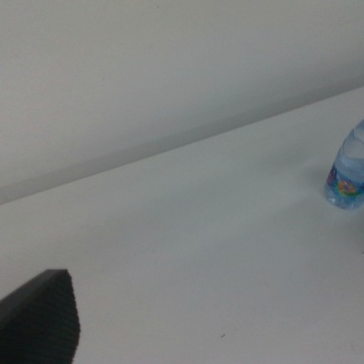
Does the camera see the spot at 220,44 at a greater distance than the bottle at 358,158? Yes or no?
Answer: yes
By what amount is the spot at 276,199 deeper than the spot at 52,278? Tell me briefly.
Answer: Roughly 53.9 centimeters farther from the camera.
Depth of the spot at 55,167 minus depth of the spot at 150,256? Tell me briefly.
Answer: The spot at 55,167 sits 12.6 centimeters further back.
